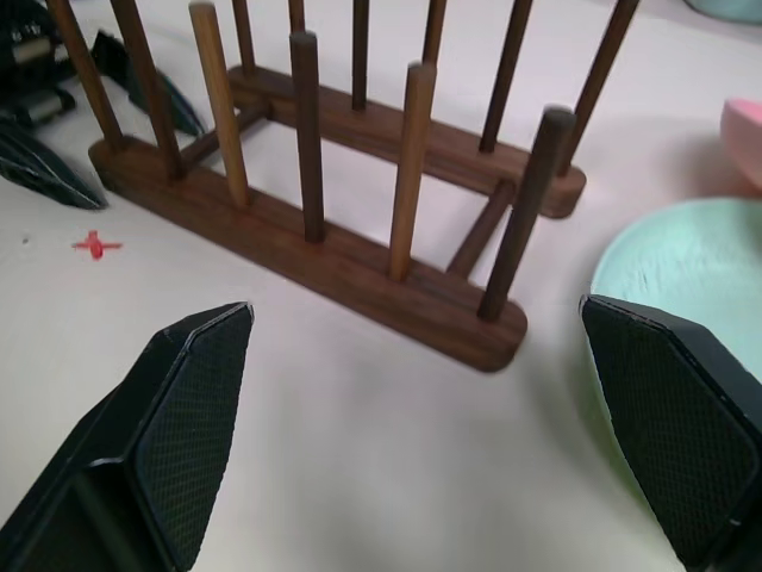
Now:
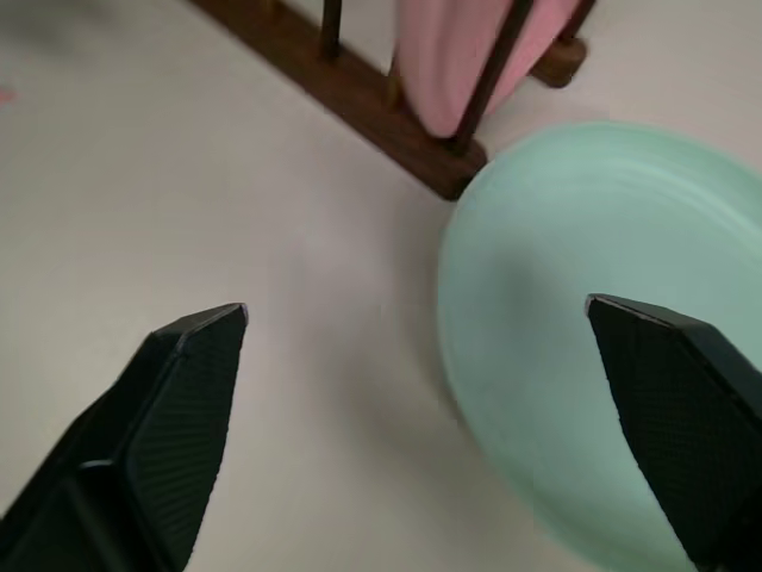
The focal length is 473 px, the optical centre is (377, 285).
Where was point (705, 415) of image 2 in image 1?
on the gripper
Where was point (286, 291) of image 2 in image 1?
[424, 416]
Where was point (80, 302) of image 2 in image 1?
hidden
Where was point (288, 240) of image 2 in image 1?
[414, 359]
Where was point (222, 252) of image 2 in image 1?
[345, 380]
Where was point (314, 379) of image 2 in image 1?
[481, 521]
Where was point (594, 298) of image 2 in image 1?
on the gripper
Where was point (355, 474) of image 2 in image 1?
out of view
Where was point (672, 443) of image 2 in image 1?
on the gripper
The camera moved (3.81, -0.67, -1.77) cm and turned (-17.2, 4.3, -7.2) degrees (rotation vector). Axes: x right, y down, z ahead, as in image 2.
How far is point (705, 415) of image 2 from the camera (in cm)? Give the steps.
Same point in image 1: it moves with the camera, so can't triangulate
Depth by eye ≈ 6.6 cm
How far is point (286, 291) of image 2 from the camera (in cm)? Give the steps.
Same point in image 1: (424, 416)
Lens distortion: small
With the camera's turn undone = (424, 416) rotated by (17.2, -4.3, 7.2) degrees = (380, 273)
Shift in x = 380 − 286 = 94 px
Pixels from centre = 380 − 377 = 3 px
Depth = (focal length × move right − pixels from centre × move ahead) ÷ shift = (473 × 3.81 − 3 × (-1.77)) ÷ 94 = (1802.13 − (-5.31)) ÷ 94 = 1807.44 ÷ 94 = 19.2 cm
